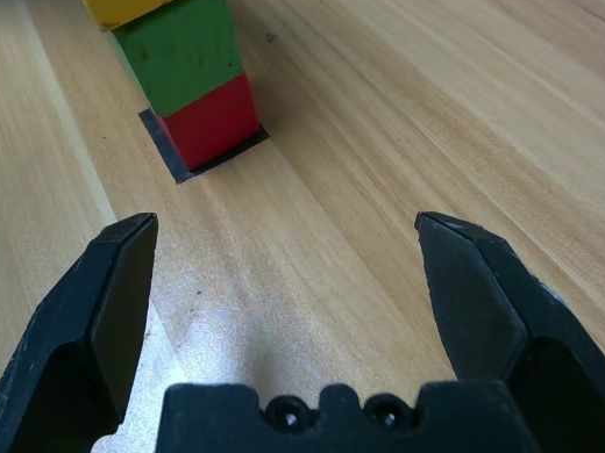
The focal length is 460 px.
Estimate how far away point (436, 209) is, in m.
0.181
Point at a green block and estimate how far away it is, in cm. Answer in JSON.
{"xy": [183, 44], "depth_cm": 15.8}
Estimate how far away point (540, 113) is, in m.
0.194
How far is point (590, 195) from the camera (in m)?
0.172
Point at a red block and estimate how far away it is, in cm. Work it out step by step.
Pixel: (212, 123)
Opposite edges: (174, 146), (254, 102)
Size in the image = √((254 − 174)² + (146 − 102)²) = 91 px
True size ≈ 4.0 cm
Depth = focal length × true size ÷ size in the image = 460 × 4.0 ÷ 91 = 20.2 cm
